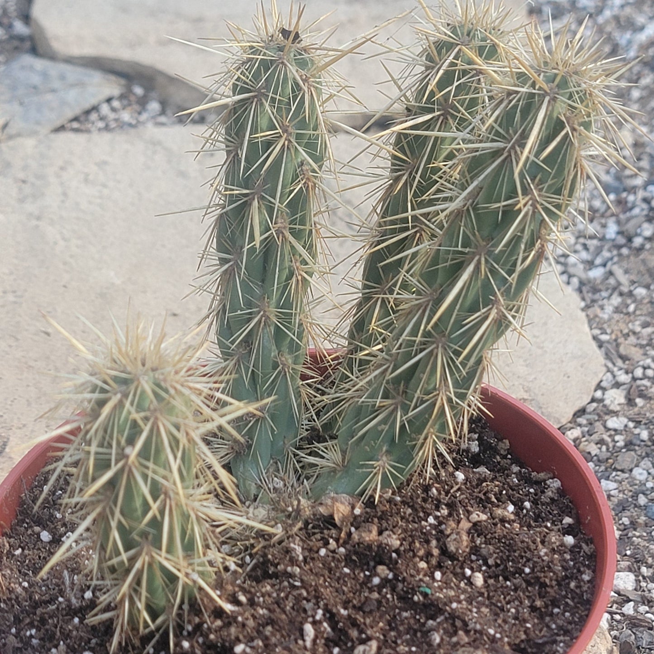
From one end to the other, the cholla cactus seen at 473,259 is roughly 11.8 centimeters.
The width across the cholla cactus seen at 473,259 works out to 3.3 centimeters.
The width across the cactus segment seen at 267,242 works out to 2.5 centimeters.
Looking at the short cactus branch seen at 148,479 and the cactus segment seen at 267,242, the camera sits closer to the short cactus branch.
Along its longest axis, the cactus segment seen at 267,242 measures 11.9 centimeters.
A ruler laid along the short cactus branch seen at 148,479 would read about 6.7 centimeters.
